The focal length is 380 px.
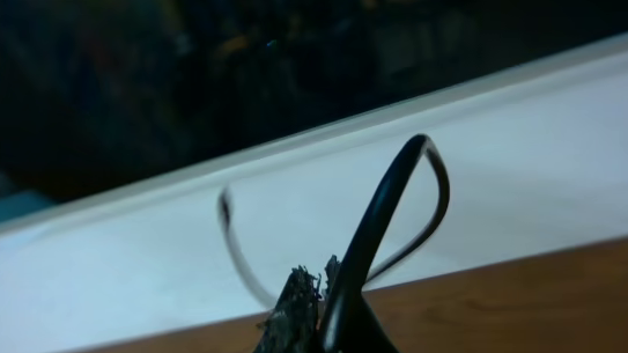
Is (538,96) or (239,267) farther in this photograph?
(239,267)

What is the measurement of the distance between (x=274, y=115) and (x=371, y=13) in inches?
10.35

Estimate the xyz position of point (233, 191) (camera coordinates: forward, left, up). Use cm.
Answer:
(64.0, 13.8, -2.5)

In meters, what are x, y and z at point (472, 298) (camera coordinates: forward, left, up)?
(0.711, -0.297, -0.228)

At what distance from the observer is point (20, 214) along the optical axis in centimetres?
80.3

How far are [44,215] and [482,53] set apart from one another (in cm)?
88.7

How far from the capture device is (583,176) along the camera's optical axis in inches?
24.98

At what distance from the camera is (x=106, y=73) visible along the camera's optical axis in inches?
27.97

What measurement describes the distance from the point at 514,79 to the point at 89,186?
85.4 cm

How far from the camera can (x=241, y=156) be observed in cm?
63.2

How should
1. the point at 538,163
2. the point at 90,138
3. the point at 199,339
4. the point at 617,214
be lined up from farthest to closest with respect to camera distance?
the point at 199,339 → the point at 90,138 → the point at 617,214 → the point at 538,163

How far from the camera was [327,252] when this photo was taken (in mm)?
734

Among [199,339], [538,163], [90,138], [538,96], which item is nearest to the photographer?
[538,96]

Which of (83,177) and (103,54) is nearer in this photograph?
(103,54)

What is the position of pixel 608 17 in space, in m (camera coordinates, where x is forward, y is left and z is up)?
(0.618, -0.496, 0.267)

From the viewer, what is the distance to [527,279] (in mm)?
700

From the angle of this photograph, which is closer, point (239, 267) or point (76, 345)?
point (239, 267)

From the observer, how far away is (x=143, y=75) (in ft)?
2.333

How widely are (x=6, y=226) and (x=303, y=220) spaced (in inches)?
24.48

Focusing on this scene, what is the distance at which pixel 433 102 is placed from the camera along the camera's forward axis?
572mm

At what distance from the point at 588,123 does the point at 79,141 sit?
951 mm

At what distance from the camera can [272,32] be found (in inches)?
26.17

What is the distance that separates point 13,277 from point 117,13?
22.56 inches
